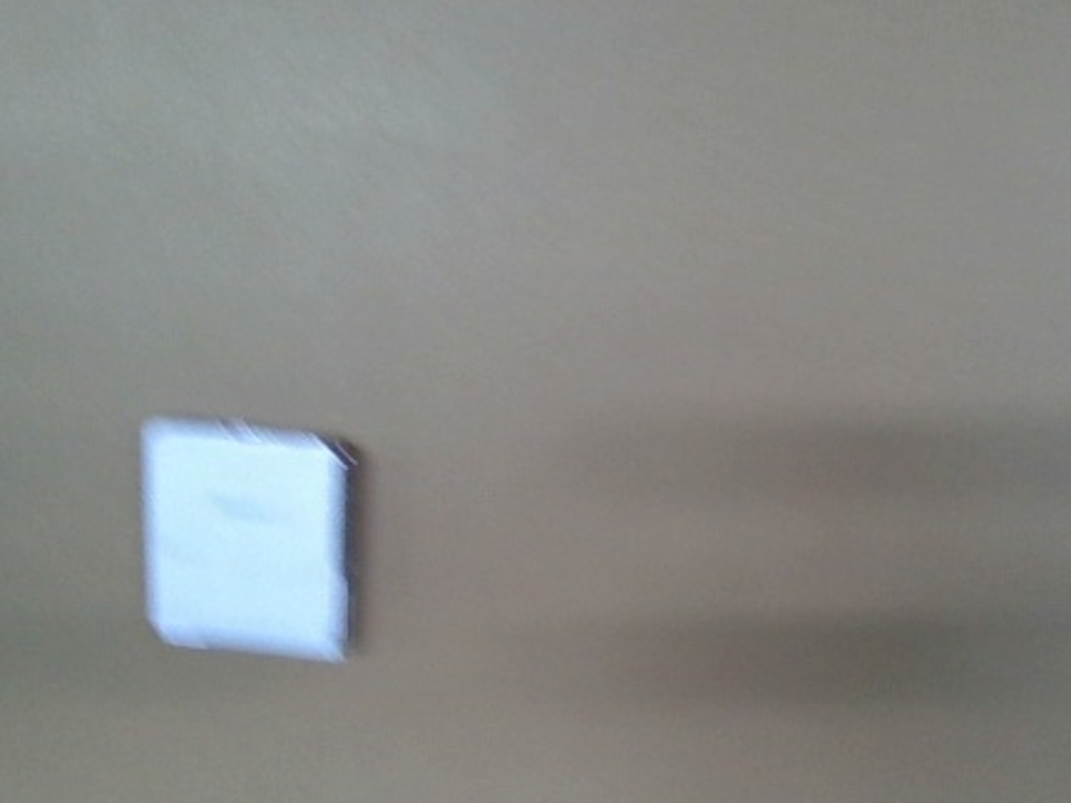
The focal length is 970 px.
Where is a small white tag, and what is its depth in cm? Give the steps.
Location: (247, 503)
Edges: (244, 648), (247, 425)
Size in the image = sqrt((247 - 244)^2 + (648 - 425)^2) = 223 px
Real size ≈ 9.1 cm
Depth = focal length * real size / size in the image = 970 * 9.1 / 223 = 39.6 cm
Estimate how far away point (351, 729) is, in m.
0.40
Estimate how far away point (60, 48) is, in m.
0.34
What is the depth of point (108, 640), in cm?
39.2
